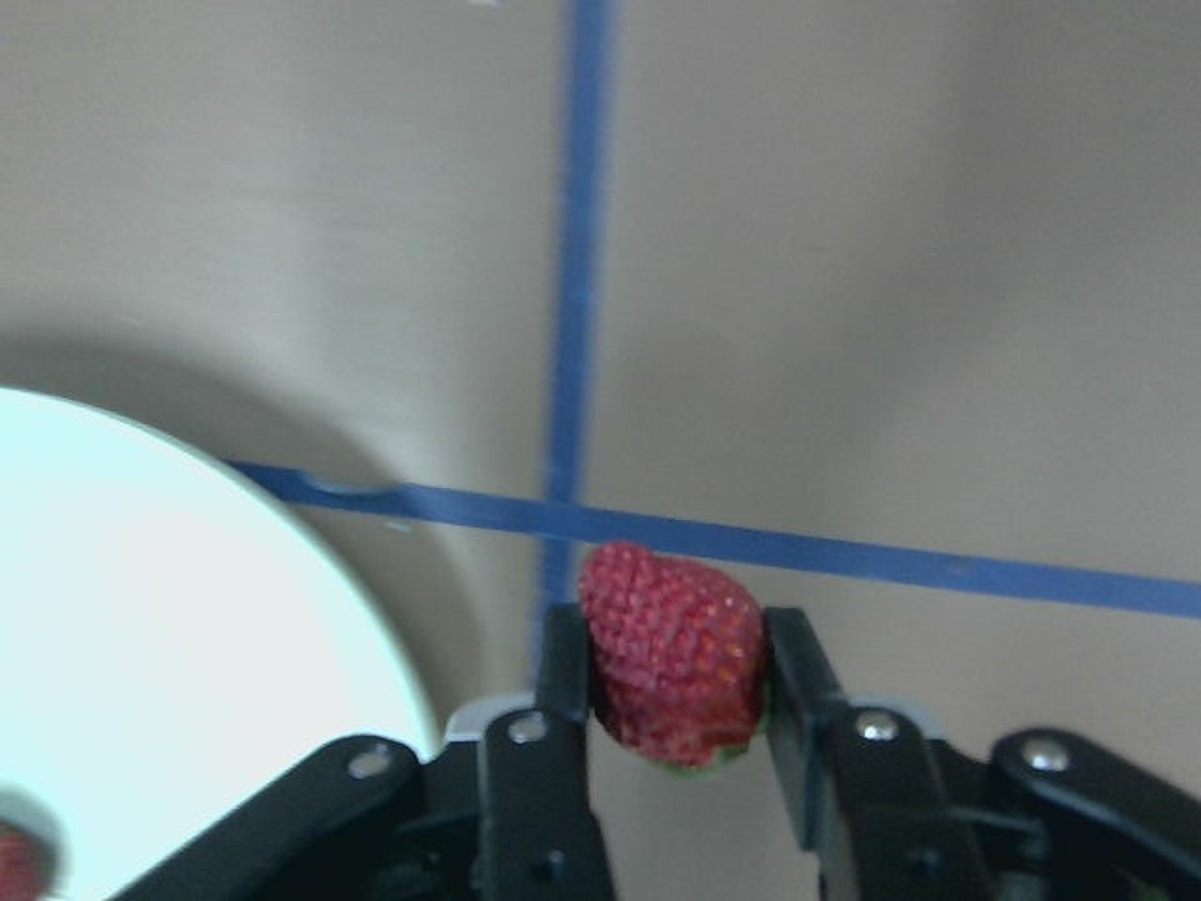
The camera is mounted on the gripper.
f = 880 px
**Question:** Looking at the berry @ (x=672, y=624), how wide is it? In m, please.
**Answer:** Roughly 0.027 m.

